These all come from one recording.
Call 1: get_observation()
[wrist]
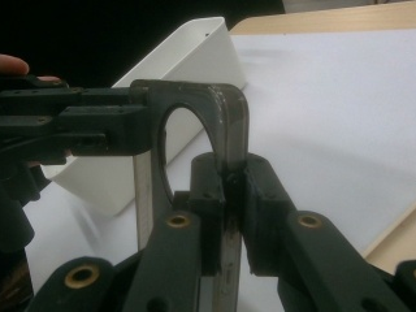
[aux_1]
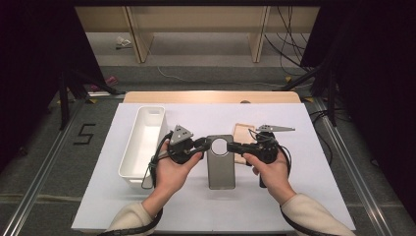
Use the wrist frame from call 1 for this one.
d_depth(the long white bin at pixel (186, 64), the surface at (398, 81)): 49 millimetres
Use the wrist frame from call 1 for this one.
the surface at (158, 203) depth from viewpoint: 151 millimetres
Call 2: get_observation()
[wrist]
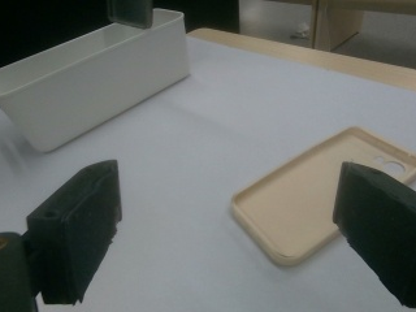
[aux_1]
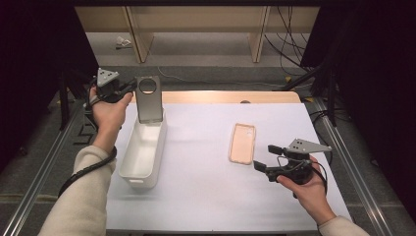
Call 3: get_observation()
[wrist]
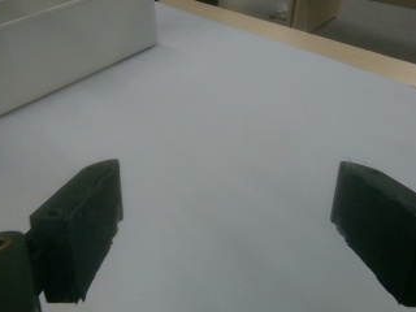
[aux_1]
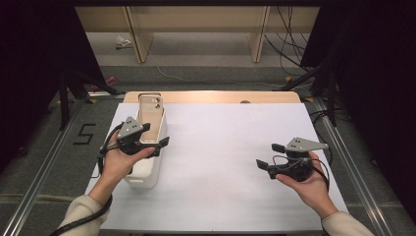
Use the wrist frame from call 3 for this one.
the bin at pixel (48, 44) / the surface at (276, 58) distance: 289 millimetres
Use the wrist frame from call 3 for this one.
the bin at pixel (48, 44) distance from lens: 325 millimetres
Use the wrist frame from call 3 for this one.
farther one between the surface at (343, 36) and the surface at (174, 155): the surface at (343, 36)
